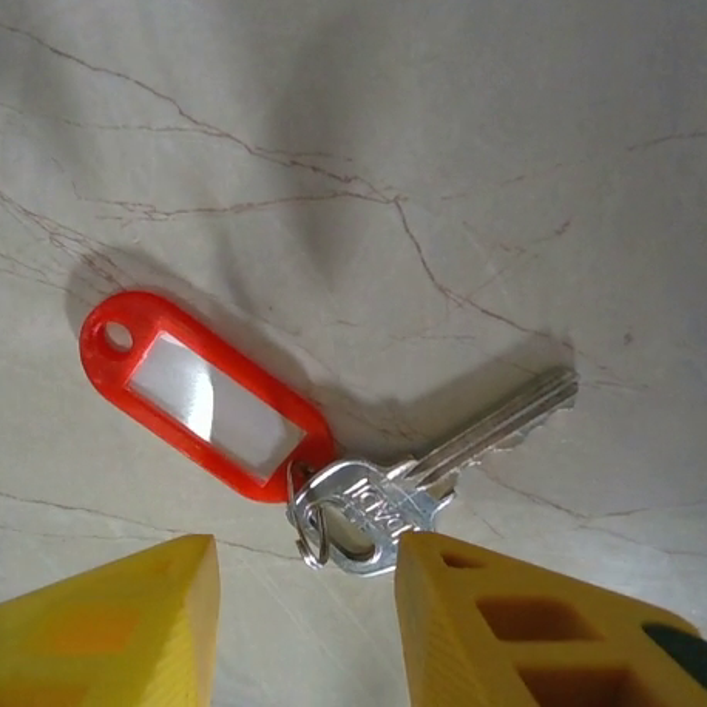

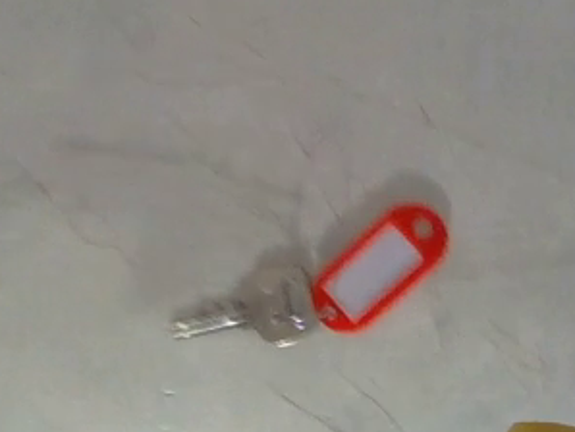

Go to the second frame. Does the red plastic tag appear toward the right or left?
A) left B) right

B)

